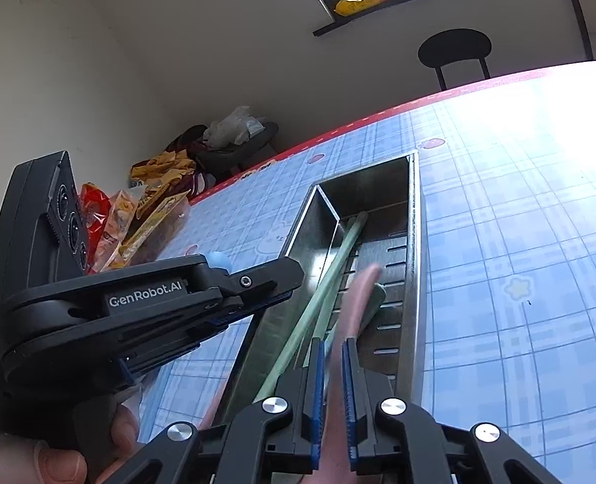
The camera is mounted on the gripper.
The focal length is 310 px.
[request] How far is the spot at (177, 134) from me, looking through this camera?
[reply] around 130.2 centimeters
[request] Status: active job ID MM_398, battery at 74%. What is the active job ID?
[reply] The active job ID is MM_398.
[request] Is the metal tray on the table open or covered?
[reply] The metal tray is open at the top.
[request] Please report the distance between the lens and the spot at (232, 181).
[reply] around 58.9 centimeters
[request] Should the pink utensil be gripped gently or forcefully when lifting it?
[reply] Gently
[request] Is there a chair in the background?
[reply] Yes, a dark chair is visible beyond the far edge of the table.
